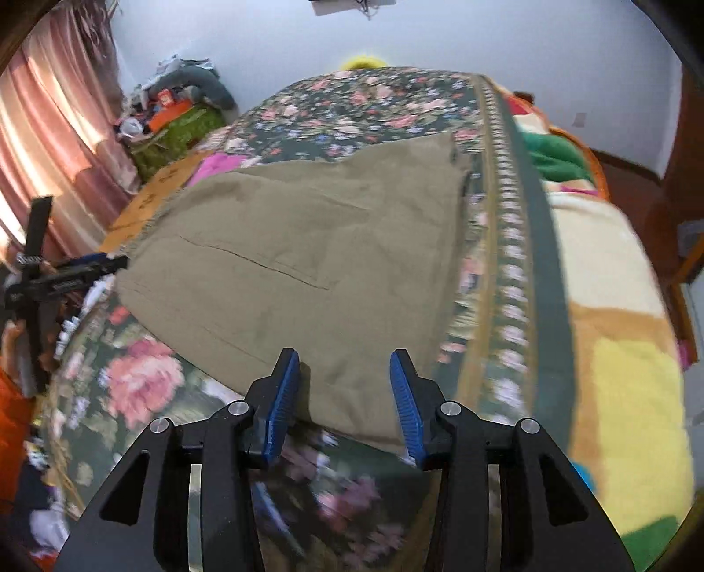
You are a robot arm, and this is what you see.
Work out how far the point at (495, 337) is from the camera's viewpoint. The depth of the point at (495, 337) is 5.3 in.
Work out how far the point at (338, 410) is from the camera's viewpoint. The depth of the point at (338, 410) is 4.4 in.
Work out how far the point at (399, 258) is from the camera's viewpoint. The depth of the point at (399, 258) is 7.4 in.
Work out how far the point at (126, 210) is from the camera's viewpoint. The depth of the point at (126, 210) is 28.1 in.
